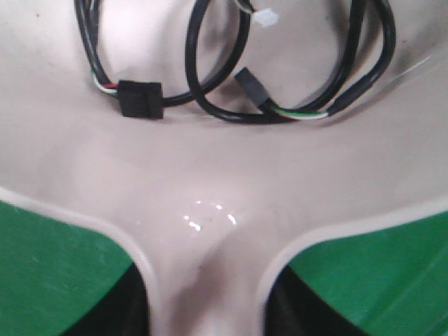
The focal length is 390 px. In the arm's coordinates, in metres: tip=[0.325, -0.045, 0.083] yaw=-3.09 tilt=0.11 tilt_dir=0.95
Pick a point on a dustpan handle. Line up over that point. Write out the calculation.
Dustpan handle: pixel (204, 321)
Where the gripper would land: (206, 273)
Offset right in the picture ≈ 0.000 m
Offset up in the picture ≈ 0.006 m, after correcting for the viewing angle (in raw pixels, the point is below the landing spot)
Picture right, in the arm's axes = (cos(yaw), sin(yaw)) = (cos(-3.09), sin(-3.09)) = (-0.999, -0.052)
Picture up, in the arm's axes = (-sin(yaw), cos(yaw)) = (0.052, -0.999)
Move = offset right · picture right + offset up · picture up = 0.000 · (-0.999, -0.052) + 0.006 · (0.052, -0.999) = (0.000, -0.006) m
Target = tip + move = (0.325, -0.045) + (0.000, -0.006) = (0.325, -0.051) m
Length of the move = √(0.000² + (-0.006)²) = 0.006 m
Lined up before the move (within 0.02 m)? 0.006 < 0.02, so yes
